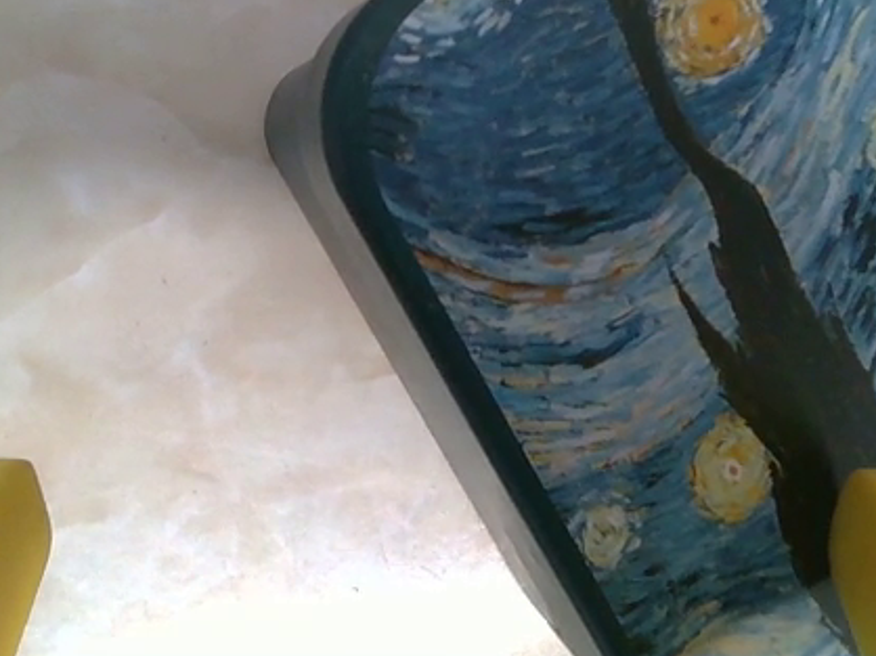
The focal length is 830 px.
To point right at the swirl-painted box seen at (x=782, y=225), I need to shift 4 cm to the right and 3 cm up.
